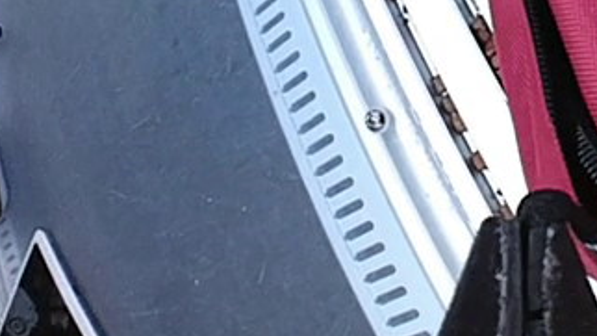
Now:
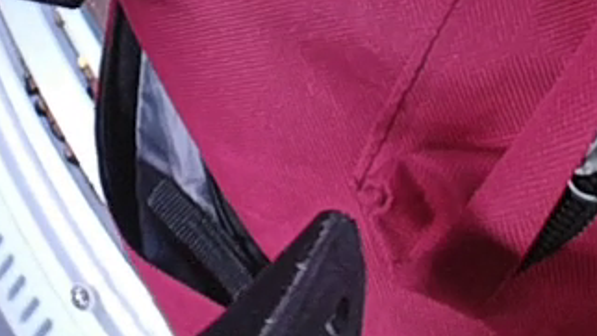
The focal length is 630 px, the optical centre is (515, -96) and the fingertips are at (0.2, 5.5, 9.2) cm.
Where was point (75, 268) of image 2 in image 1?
[374, 92]
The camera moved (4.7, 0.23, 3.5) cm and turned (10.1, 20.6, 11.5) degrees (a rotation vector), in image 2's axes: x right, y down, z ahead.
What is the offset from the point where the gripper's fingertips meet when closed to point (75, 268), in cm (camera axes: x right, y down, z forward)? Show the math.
In image 1: (374, 92)
Lens distortion: too large to triangulate
Estimated depth: about 17.6 cm
Right of the camera: about -17.3 cm
Down from the camera: about 14.3 cm
Offset = (right, down, depth) - fingertips = (-17.3, 14.3, 17.6) - (0.2, 5.5, 9.2) = (-17.5, 8.8, 8.4) cm
Between the fingers? no
